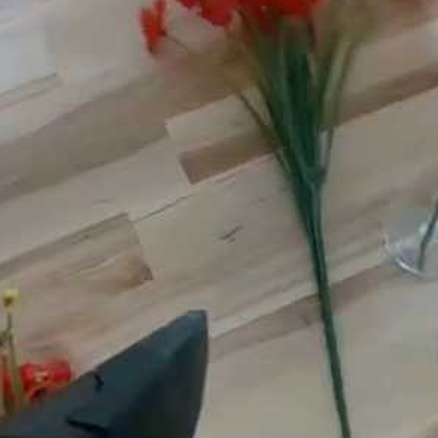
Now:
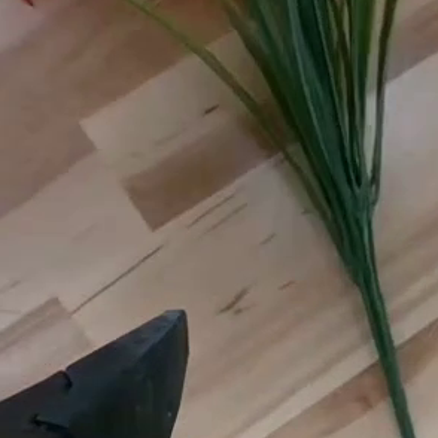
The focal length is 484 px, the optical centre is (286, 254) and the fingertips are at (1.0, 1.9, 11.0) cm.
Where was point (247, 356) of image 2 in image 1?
[233, 270]
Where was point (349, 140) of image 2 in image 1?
[311, 151]
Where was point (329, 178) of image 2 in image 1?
[296, 166]
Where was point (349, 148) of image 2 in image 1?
[308, 150]
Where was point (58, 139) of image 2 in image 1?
[151, 127]
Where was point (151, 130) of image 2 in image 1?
[202, 130]
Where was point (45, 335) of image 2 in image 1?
[113, 233]
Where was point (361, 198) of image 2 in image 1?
[315, 186]
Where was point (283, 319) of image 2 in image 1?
[260, 251]
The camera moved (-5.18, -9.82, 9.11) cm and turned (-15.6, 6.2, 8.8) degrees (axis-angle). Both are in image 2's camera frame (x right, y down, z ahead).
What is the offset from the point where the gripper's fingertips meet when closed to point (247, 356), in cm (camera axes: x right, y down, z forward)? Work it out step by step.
In image 1: (233, 270)
Lens distortion: small
With the camera's turn undone = (233, 270) rotated by (15.6, -6.2, -8.8) degrees = (170, 148)
Disparity in y = 148 - 356 = -208 px
Pixels from centre = 148 - 254 = -106 px
Depth = (focal length * move down - pixels from centre * move ahead) / disparity = (484 * (-9.82) - (-106) * 9.11) / (-208) = (-4752.88 - (-965.66)) / (-208) = -3787.22 / (-208) = 18.2 cm
Right of the camera = (x - centre x) * depth / focal length = (247 - 286) * 18.2 / 484 = -1.5 cm
Down from the camera = (y - centre y) * depth / focal length = (356 - 254) * 18.2 / 484 = 3.8 cm
From the fingertips = (right, down, depth) - fingertips = (-1.5, 3.8, 18.2) - (1.0, 1.9, 11.0) = (-2.5, 1.9, 7.2) cm
Would closing now pinch that exact spot? no
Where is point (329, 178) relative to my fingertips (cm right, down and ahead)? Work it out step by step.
In image 1: (296, 166)
Lens distortion: small
With the camera's turn undone = (296, 166) rotated by (15.6, -6.2, -8.8) degrees = (216, 22)
Disparity in y = 22 - 178 = -156 px
Pixels from centre = 22 - 254 = -232 px
Depth = (focal length * move down - pixels from centre * move ahead) / disparity = (484 * (-9.82) - (-232) * 9.11) / (-156) = (-4752.88 - (-2113.52)) / (-156) = -2639.36 / (-156) = 16.9 cm
Right of the camera = (x - centre x) * depth / focal length = (329 - 286) * 16.9 / 484 = 1.5 cm
Down from the camera = (y - centre y) * depth / focal length = (178 - 254) * 16.9 / 484 = -2.7 cm
From the fingertips = (right, down, depth) - fingertips = (1.5, -2.7, 16.9) - (1.0, 1.9, 11.0) = (0.5, -4.6, 5.9) cm
Would closing now pinch that exact spot? no
